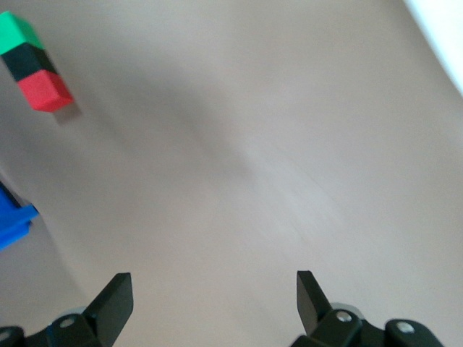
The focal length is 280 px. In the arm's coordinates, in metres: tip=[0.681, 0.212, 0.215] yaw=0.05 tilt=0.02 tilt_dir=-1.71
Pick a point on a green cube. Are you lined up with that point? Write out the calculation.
Green cube: pixel (17, 32)
Where the gripper would land: (224, 197)
Offset right in the image ≈ -0.225 m
Offset up in the image ≈ 0.201 m
Image right, in the arm's axes = (cos(yaw), sin(yaw)) = (cos(0.05), sin(0.05)) = (0.999, 0.050)
Image up, in the arm's axes = (-sin(yaw), cos(yaw)) = (-0.050, 0.999)
Move = offset right · image right + offset up · image up = -0.225 · (0.999, 0.050) + 0.201 · (-0.050, 0.999) = (-0.235, 0.190) m
New position = tip + move = (0.681, 0.212) + (-0.235, 0.190) = (0.446, 0.402) m
Length of the move = √((-0.235)² + 0.190²) = 0.302 m
Lined up (within 0.02 m)? 0.302 ≥ 0.02, so no
